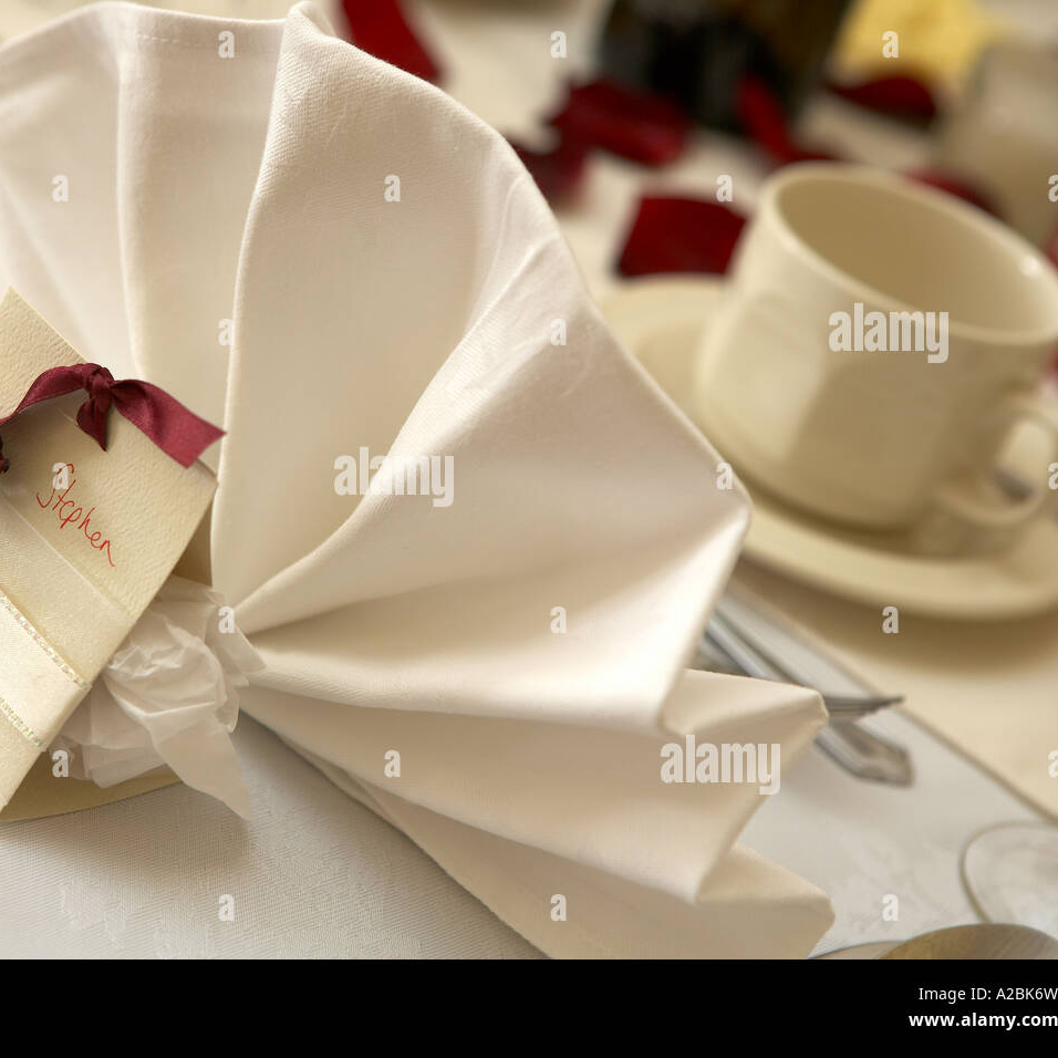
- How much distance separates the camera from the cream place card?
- 31.3 centimetres
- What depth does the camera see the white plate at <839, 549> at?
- 44.5 centimetres
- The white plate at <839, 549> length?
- 14.6 centimetres
